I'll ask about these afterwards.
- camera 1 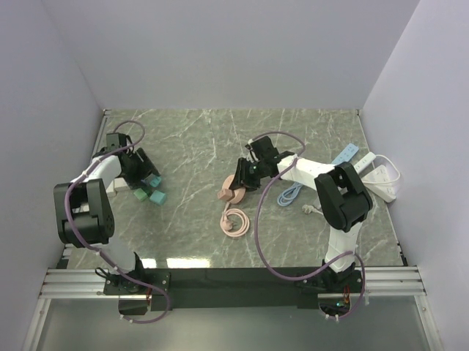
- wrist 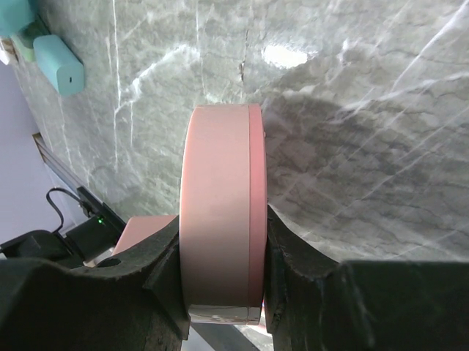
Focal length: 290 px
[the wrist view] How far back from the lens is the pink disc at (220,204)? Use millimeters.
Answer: 91
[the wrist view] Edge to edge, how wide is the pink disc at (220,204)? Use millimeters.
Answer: 28
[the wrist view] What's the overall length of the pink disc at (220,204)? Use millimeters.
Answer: 84
